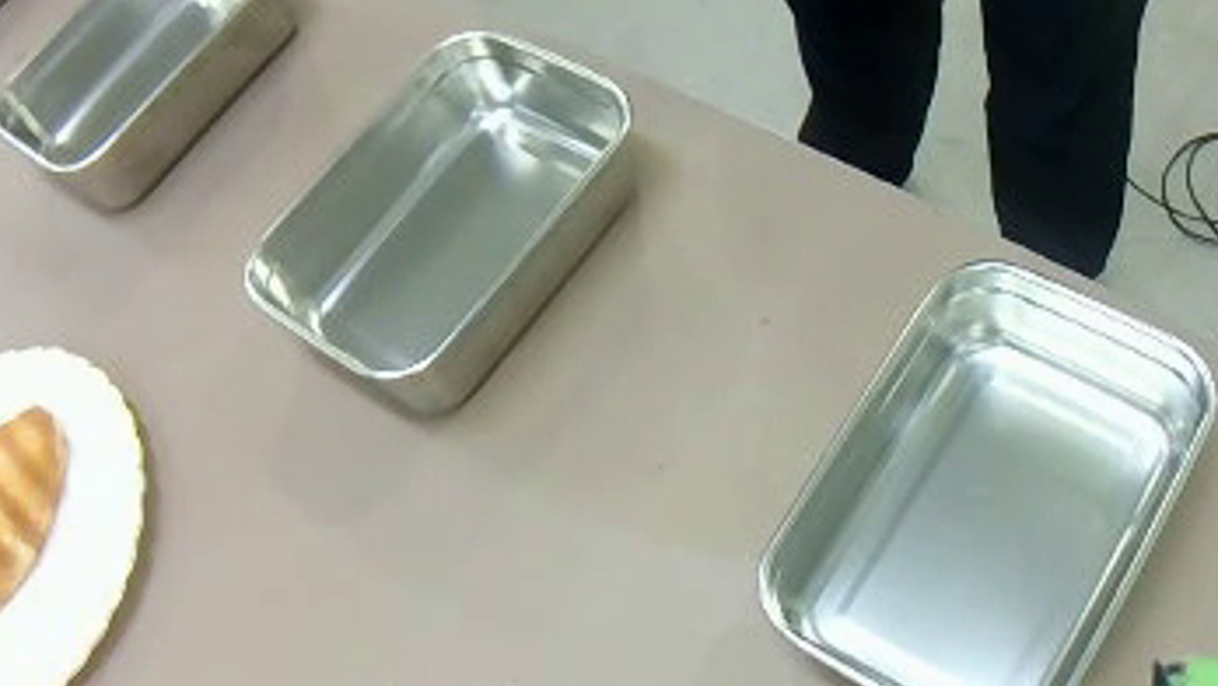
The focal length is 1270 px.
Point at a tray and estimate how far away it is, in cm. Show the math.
Location: (964, 544)
Edge pixels: (847, 422), (1135, 574)
Apparent size = √((1135 − 847)² + (574 − 422)²) = 326 px
Physical size ≈ 13.2 cm
Distance = focal length × physical size ÷ apparent size = 1270 × 13.2 ÷ 326 = 51.4 cm
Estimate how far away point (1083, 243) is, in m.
1.405
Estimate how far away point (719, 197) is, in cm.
61.7
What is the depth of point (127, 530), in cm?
56.8
